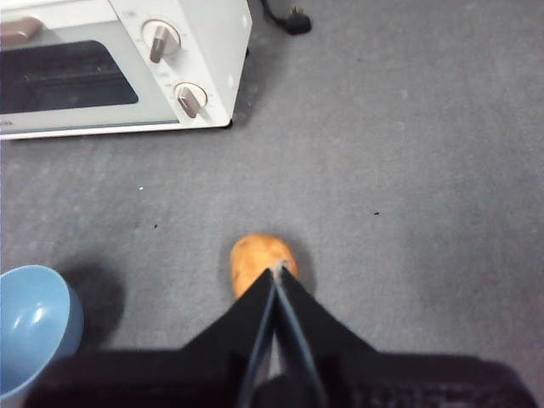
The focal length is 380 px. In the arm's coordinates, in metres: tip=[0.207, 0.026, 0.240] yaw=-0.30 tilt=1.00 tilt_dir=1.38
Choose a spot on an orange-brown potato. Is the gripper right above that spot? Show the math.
Orange-brown potato: at (256, 252)
Where the gripper would land: (321, 393)
Gap right in the image ≈ -0.048 m
Gap up in the image ≈ 0.105 m
Image right, in the arm's axes = (cos(yaw), sin(yaw)) = (cos(-0.30), sin(-0.30)) = (0.955, -0.296)
Image up, in the arm's axes = (-sin(yaw), cos(yaw)) = (0.296, 0.955)
Move = gap right · image right + gap up · image up = -0.048 · (0.955, -0.296) + 0.105 · (0.296, 0.955) = (-0.015, 0.114) m
Goal = tip + move = (0.207, 0.026) + (-0.015, 0.114) = (0.192, 0.140) m
Distance to move = √((-0.015)² + 0.114²) = 0.115 m
Lined up (within 0.02 m)? 0.115 ≥ 0.02, so no
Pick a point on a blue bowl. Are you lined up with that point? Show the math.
Blue bowl: at (40, 308)
Where the gripper would land: (321, 393)
Gap right in the image ≈ -0.292 m
Gap up in the image ≈ 0.087 m
Image right, in the arm's axes = (cos(yaw), sin(yaw)) = (cos(-0.30), sin(-0.30)) = (0.955, -0.296)
Image up, in the arm's axes = (-sin(yaw), cos(yaw)) = (0.296, 0.955)
Move = gap right · image right + gap up · image up = -0.292 · (0.955, -0.296) + 0.087 · (0.296, 0.955) = (-0.253, 0.170) m
Goal = tip + move = (0.207, 0.026) + (-0.253, 0.170) = (-0.046, 0.196) m
Distance to move = √((-0.253)² + 0.170²) = 0.305 m
Lined up (within 0.02 m)? 0.305 ≥ 0.02, so no
